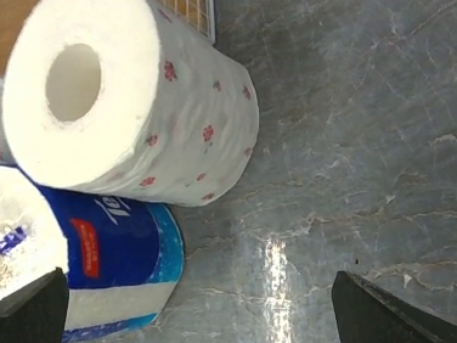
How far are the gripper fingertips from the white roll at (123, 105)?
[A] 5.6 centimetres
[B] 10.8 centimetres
B
